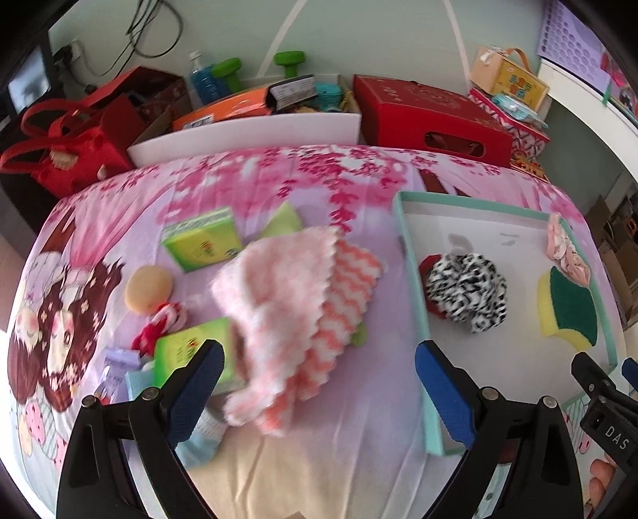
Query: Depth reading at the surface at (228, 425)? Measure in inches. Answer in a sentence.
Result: It's roughly 5.4 inches from the lens.
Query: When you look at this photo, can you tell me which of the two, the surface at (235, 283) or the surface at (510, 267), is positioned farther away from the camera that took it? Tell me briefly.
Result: Probably the surface at (510, 267).
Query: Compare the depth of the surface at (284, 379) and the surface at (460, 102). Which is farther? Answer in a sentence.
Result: My answer is the surface at (460, 102).
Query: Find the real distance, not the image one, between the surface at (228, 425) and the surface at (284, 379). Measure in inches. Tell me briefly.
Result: 2.4 inches
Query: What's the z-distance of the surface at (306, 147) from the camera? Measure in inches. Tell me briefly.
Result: 12.5 inches, roughly.
